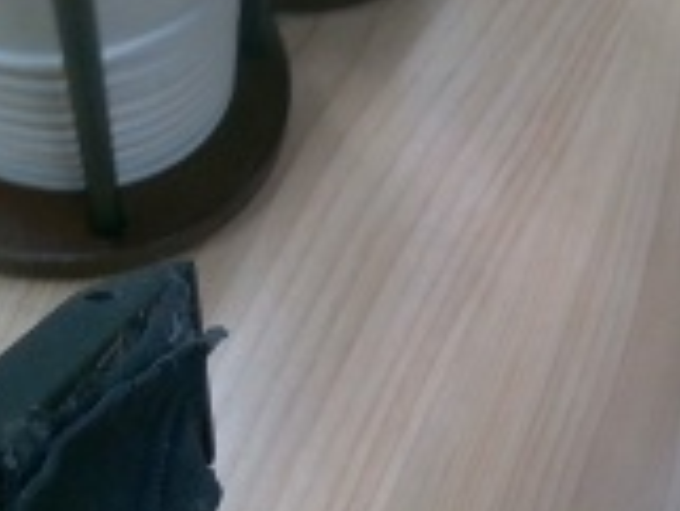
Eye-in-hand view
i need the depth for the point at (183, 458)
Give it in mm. Its depth is about 93 mm.
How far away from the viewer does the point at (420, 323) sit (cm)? I'd estimate 23.4 cm.
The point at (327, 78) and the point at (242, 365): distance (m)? Close to 0.090 m.
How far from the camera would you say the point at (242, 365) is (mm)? I'd say 223 mm.
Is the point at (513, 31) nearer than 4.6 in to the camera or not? No.
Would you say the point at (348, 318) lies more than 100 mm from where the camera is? Yes.
